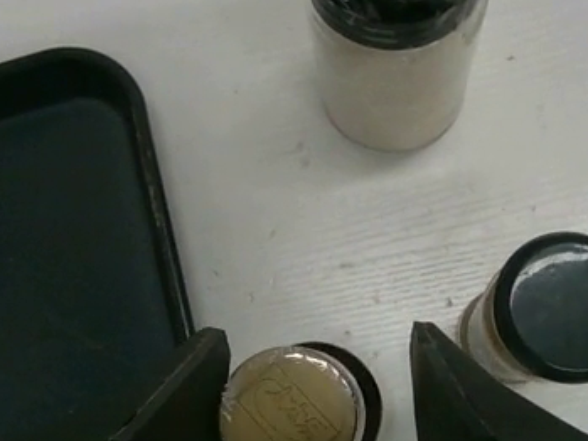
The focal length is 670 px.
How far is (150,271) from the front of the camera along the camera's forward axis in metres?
0.297

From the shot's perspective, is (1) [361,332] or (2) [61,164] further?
(2) [61,164]

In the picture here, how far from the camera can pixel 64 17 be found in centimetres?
33.8

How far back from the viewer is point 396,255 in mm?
286

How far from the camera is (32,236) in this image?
30.9cm

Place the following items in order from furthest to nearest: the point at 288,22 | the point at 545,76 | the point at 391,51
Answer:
the point at 288,22
the point at 545,76
the point at 391,51

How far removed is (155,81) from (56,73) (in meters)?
0.044

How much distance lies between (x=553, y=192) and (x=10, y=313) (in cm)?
24.6

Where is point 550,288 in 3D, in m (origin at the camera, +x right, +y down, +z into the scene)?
(0.069, 0.018, 0.172)

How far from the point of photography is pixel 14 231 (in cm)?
31.1

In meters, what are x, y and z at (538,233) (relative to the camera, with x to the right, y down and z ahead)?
(0.106, 0.005, 0.281)

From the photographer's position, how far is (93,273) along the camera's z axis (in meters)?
0.301

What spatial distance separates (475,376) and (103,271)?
22.5cm

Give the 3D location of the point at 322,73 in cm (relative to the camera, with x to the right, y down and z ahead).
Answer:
(1.2, -5.8, 26.3)

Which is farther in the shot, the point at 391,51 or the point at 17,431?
the point at 17,431

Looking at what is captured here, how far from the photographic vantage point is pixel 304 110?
12.18 inches

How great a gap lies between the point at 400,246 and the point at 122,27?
173mm

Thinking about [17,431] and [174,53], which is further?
[174,53]

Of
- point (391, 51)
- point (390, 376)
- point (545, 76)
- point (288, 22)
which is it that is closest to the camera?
point (391, 51)

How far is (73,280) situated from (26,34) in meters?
0.128

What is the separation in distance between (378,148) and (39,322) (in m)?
0.168

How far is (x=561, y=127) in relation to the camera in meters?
0.292

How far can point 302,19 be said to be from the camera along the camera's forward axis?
322 mm
